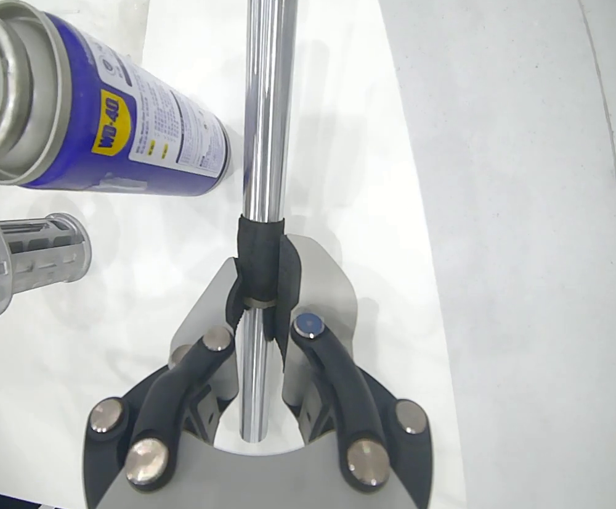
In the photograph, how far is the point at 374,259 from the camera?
5.75 inches

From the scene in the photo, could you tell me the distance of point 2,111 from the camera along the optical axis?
0.172 feet

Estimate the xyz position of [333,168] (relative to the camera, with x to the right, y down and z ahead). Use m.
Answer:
(0.012, -0.039, 0.141)

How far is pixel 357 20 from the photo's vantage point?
0.417ft

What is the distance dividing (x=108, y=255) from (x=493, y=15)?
2.871 feet

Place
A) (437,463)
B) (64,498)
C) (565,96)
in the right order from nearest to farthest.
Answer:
(437,463) → (64,498) → (565,96)

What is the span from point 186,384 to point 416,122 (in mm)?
755

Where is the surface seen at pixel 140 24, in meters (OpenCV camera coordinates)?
(-0.089, -0.122, 0.141)

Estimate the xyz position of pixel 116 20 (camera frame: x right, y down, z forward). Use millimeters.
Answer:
(-104, -128, 142)

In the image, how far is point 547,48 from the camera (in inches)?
24.55

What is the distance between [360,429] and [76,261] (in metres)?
0.185

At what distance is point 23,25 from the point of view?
54 mm

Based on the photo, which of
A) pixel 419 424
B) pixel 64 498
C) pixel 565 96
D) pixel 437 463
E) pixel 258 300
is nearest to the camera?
pixel 419 424

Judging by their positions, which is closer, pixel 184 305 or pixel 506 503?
pixel 184 305

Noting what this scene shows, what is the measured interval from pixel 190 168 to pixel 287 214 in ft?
0.172

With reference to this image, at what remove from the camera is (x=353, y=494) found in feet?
0.180

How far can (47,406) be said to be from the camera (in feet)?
0.671

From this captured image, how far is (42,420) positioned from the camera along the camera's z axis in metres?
0.209

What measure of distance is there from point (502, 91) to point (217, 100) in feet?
2.431

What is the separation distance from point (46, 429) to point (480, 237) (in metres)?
0.777

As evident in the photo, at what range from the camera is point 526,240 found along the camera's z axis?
0.673 m

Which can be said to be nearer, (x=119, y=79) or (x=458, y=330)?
(x=119, y=79)
